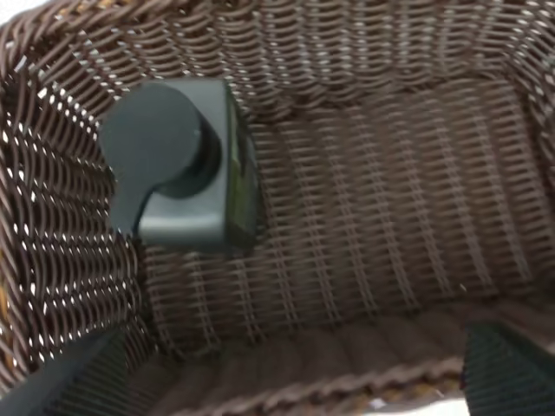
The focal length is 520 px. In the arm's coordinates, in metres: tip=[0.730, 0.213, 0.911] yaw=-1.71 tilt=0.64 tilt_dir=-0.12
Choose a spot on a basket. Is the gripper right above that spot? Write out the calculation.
Basket: pixel (400, 116)
Spot straight below the gripper: (292, 338)
Error right in the picture ≈ 0.062 m
Error up in the picture ≈ 0.124 m
Picture right, in the arm's axes = (cos(yaw), sin(yaw)) = (cos(-1.71), sin(-1.71)) = (-0.139, -0.990)
Picture up, in the arm's axes = (-sin(yaw), cos(yaw)) = (0.990, -0.139)
Move = error right * picture right + error up * picture up = 0.062 * (-0.139, -0.990) + 0.124 * (0.990, -0.139) = (0.114, -0.079) m
Goal = tip + move = (0.730, 0.213) + (0.114, -0.079) = (0.844, 0.134) m
Length of the move = sqrt(0.114^2 + (-0.079)^2) = 0.139 m
Lined up (within 0.02 m)? 0.139 >= 0.02, so no
